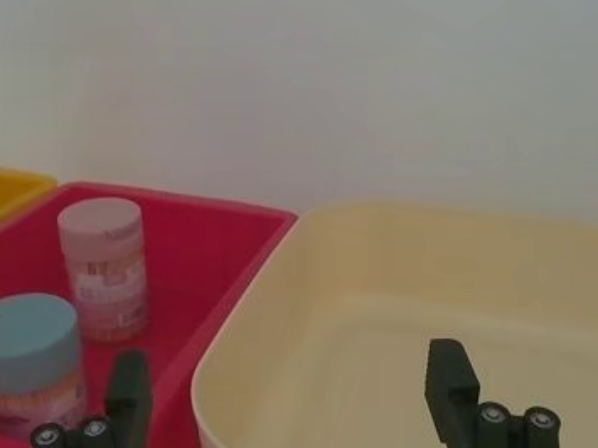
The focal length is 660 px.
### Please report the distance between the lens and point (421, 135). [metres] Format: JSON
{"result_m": 0.472}

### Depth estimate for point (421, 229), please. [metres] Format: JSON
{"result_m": 0.436}

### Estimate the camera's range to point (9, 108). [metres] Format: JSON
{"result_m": 0.578}

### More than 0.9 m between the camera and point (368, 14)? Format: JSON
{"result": false}

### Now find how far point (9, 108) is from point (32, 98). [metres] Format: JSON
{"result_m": 0.030}

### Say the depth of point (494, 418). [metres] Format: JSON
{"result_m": 0.151}

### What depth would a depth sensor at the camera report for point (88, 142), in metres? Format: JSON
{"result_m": 0.566}

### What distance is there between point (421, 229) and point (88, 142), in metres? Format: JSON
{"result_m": 0.302}

